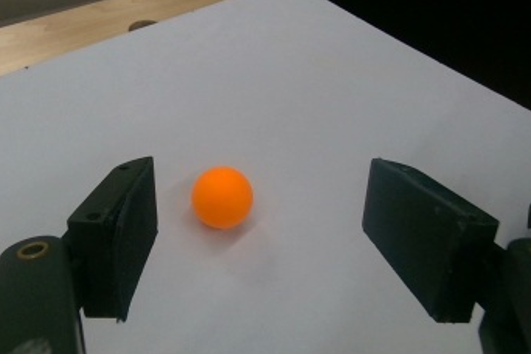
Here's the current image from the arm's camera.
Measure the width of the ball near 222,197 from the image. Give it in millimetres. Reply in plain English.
Somewhere near 38 mm.

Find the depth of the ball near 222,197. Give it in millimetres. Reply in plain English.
Roughly 206 mm from the viewpoint.

